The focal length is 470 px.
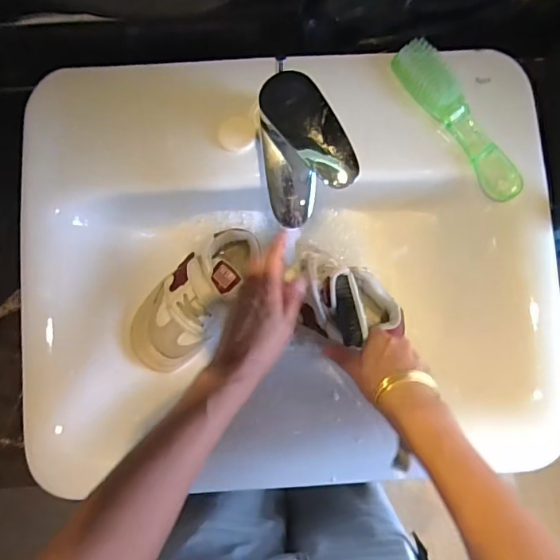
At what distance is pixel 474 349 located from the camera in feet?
1.81

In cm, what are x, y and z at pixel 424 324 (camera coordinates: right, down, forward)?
(17.6, 5.5, 58.3)

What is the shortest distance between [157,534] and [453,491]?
20.5 cm

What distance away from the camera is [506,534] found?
29.8 cm

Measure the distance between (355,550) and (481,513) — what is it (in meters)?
0.20

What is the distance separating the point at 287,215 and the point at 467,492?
0.864 feet

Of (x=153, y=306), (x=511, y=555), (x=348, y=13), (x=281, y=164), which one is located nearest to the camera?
(x=511, y=555)

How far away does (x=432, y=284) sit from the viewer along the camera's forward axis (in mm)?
577

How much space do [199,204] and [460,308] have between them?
0.33m

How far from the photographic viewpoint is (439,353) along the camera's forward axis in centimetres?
57.4

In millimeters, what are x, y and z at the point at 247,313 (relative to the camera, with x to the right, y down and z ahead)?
(-28, 29, 409)

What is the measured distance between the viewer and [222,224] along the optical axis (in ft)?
1.91

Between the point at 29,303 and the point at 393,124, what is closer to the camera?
the point at 29,303

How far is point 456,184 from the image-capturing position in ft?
1.78

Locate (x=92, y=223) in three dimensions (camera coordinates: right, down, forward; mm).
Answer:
(-206, -63, 517)

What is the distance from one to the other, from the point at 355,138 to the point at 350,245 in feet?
0.42

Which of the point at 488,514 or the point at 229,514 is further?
the point at 229,514

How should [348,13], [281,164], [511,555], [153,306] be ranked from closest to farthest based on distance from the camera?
[511,555], [281,164], [348,13], [153,306]

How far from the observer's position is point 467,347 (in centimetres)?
55.7

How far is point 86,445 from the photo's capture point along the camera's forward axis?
1.573 ft

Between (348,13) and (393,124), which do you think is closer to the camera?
(348,13)

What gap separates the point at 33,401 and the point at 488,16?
62.7 centimetres

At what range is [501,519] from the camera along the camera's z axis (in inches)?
11.93
